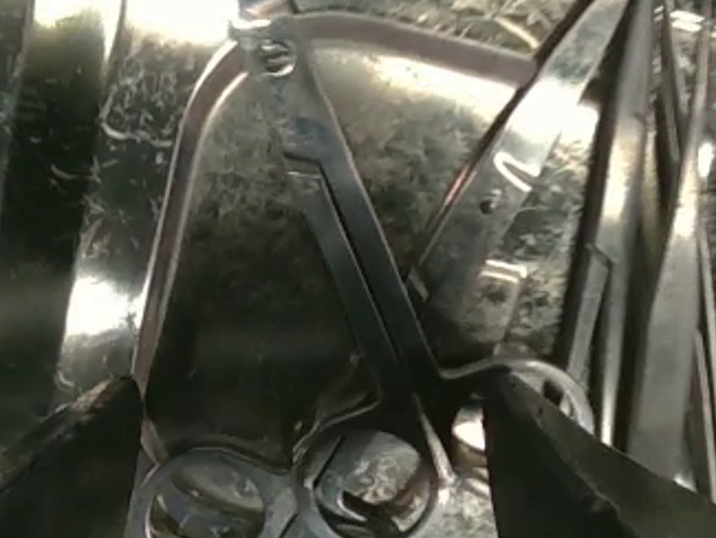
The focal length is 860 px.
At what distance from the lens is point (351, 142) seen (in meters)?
0.143

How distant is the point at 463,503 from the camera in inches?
6.41

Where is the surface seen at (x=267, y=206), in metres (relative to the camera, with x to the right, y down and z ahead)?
(-0.015, -0.011, 0.145)

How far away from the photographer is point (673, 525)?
3.29 inches

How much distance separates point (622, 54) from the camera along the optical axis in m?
0.142

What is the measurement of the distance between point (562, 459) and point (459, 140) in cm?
6.1

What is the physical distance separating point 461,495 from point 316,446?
0.098 feet

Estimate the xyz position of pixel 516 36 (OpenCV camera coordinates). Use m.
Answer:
(0.026, -0.038, 0.141)

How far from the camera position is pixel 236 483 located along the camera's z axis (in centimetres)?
15.8

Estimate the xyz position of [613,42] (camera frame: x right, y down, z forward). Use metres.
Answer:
(0.043, -0.038, 0.142)

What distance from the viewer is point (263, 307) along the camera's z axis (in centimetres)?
15.0

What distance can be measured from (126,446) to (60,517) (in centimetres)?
3.0

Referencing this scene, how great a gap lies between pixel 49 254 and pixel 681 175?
0.109m

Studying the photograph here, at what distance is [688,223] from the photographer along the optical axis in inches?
5.93

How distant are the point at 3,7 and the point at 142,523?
0.092 m

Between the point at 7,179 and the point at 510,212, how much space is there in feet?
0.277

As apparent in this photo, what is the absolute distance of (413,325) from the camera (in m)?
0.150

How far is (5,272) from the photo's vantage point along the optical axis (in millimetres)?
145
